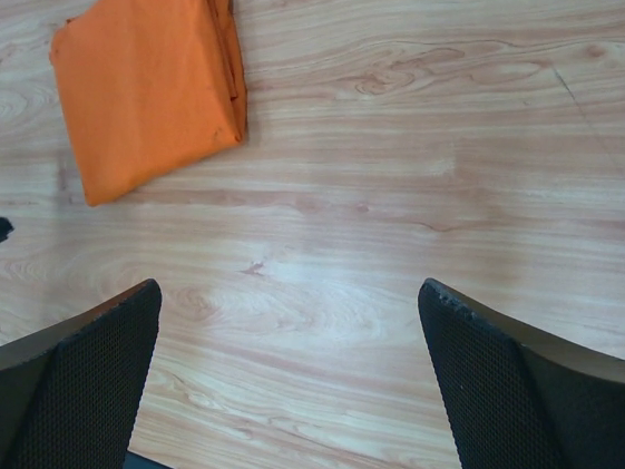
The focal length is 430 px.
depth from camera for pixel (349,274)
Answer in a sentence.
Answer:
It's about 34.5 cm away.
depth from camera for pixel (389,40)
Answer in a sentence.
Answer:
It's about 33.7 cm away.
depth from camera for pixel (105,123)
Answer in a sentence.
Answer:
It's about 41.7 cm away.
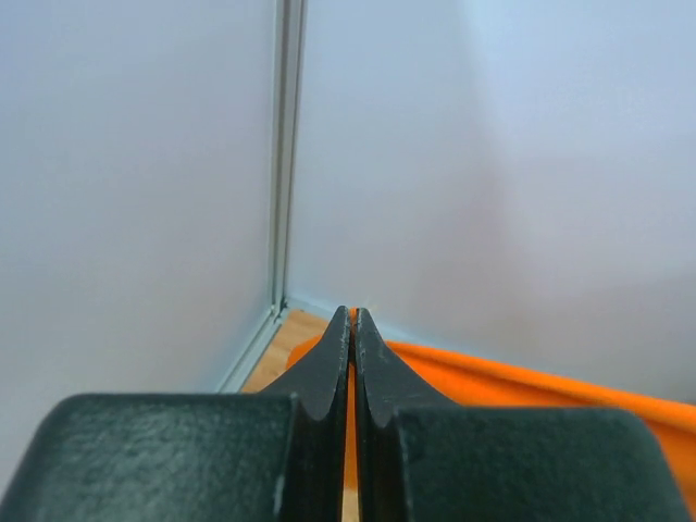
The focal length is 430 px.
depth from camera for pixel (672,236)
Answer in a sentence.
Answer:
It's about 56.2 cm away.
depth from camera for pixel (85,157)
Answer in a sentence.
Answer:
It's about 32.9 cm away.
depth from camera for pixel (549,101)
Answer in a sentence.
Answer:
It's about 51.3 cm away.
